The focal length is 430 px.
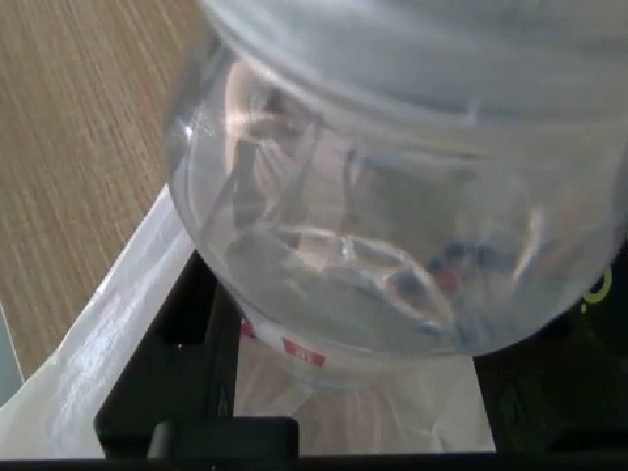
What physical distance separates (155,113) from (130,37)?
0.168 ft

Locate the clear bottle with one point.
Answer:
[414,195]

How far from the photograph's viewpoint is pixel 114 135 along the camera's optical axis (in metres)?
0.200

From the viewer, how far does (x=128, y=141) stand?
0.200 m

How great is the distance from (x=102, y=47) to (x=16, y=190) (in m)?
0.086

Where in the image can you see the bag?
[100,353]

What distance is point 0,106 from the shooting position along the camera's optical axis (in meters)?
0.203

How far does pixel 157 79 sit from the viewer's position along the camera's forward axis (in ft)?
0.696

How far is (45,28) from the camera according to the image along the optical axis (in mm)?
221

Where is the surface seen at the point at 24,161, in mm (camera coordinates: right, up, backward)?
(-134, 34, -194)

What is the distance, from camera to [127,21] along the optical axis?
22.5 centimetres

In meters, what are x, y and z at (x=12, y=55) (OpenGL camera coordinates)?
(-0.155, 0.092, -0.214)

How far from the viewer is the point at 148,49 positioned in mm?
219

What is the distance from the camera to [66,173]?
0.632 feet
